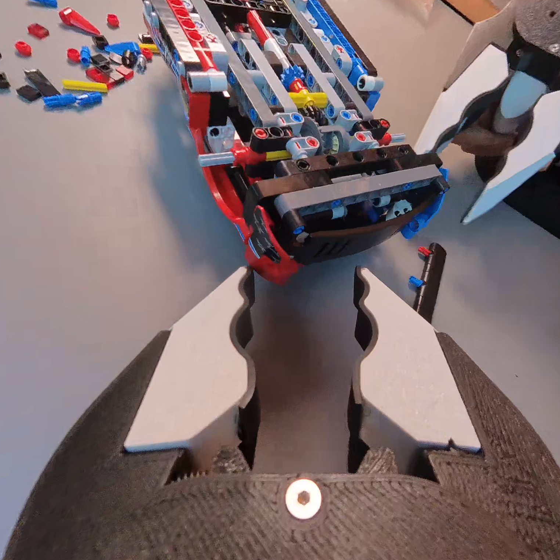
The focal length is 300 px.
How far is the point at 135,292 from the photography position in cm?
15.8

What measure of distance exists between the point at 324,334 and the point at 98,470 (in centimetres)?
13.1

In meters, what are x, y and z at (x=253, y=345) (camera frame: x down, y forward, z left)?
(0.036, 0.160, 0.014)

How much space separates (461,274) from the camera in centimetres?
22.8

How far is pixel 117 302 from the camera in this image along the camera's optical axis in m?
0.153

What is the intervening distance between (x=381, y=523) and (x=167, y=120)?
246mm

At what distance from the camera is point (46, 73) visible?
207 mm

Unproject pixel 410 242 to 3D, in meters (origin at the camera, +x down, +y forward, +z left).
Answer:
(-0.029, 0.229, -0.106)

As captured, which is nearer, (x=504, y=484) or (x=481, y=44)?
(x=504, y=484)

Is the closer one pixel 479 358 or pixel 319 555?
pixel 319 555

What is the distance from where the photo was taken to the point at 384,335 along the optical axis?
8.8cm

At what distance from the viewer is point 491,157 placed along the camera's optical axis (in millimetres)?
294

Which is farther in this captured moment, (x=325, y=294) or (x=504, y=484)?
(x=325, y=294)

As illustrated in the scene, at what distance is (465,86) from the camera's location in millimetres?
201

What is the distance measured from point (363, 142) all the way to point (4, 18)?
24.8cm

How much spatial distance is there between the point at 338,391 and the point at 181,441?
4.48 inches

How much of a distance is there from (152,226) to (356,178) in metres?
0.116

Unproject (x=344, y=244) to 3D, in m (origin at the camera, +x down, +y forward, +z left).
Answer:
(-0.017, 0.142, -0.032)

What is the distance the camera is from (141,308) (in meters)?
0.155

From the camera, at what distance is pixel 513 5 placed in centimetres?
19.7

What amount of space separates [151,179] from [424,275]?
0.637ft
